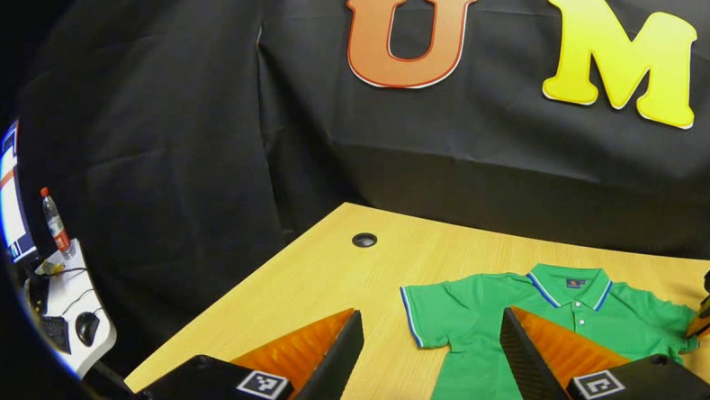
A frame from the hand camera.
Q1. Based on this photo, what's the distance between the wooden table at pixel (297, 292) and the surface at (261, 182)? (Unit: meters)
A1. 0.391m

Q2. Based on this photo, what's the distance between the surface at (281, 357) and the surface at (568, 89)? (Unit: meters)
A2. 0.587m

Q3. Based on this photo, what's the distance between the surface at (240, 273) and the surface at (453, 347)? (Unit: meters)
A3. 0.638m

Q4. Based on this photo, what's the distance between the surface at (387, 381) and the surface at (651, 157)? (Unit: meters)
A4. 0.637m

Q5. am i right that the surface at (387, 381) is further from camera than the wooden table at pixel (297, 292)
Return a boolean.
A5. false

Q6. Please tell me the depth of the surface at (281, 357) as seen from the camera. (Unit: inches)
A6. 3.9in

